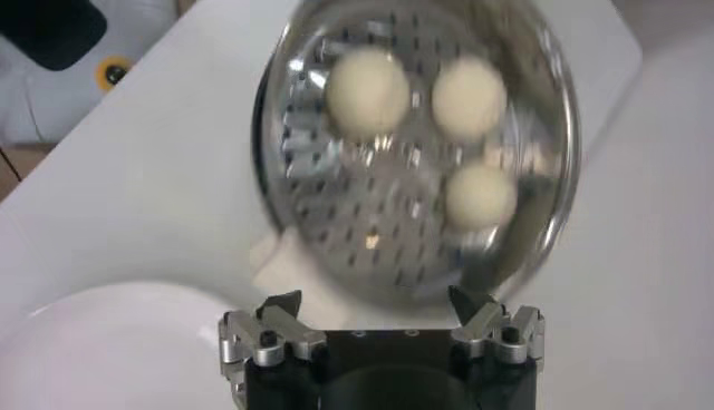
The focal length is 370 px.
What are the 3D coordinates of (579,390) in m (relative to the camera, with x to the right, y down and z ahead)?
(0.258, 0.210, 0.427)

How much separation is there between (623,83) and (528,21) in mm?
503

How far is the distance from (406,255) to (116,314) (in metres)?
0.32

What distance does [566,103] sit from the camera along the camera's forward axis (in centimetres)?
34.8

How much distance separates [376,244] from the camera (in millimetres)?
351

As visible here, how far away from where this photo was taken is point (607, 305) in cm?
47.2

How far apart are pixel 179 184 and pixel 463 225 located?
0.32 meters

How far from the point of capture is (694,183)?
49.2 centimetres

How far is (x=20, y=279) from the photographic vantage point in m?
0.37

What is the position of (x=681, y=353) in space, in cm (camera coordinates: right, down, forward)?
(33.9, 15.0, 38.4)

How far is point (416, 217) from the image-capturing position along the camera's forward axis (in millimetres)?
366

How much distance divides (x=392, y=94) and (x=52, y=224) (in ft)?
1.22

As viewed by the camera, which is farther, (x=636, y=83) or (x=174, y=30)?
(x=636, y=83)

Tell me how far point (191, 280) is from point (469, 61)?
0.39m

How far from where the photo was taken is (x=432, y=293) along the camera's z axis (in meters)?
0.35

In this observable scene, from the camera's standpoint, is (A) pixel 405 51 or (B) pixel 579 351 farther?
(B) pixel 579 351

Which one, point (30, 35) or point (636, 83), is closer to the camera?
point (636, 83)

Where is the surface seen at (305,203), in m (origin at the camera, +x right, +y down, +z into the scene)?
(-0.048, -0.008, 0.323)

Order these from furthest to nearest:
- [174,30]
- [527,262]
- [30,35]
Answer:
[30,35]
[174,30]
[527,262]

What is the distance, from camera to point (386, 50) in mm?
350

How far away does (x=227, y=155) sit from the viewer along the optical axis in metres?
0.44

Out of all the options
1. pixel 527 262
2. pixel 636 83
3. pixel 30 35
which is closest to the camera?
pixel 527 262

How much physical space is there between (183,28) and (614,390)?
0.64 m
